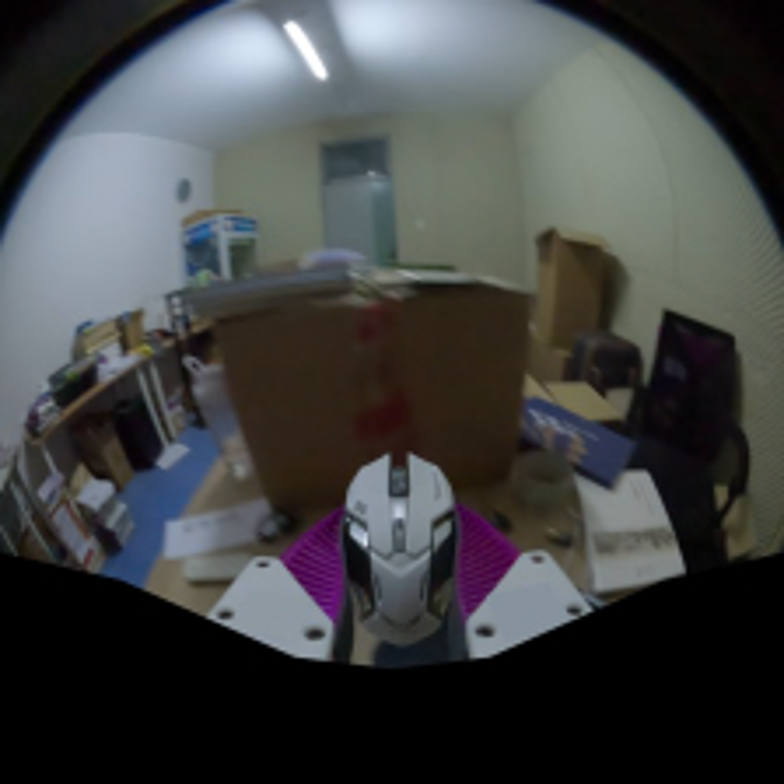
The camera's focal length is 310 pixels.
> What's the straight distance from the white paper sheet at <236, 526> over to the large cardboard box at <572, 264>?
214.3 cm
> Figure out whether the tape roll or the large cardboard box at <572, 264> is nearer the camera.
The tape roll
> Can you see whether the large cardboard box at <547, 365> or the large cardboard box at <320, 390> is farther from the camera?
The large cardboard box at <547, 365>
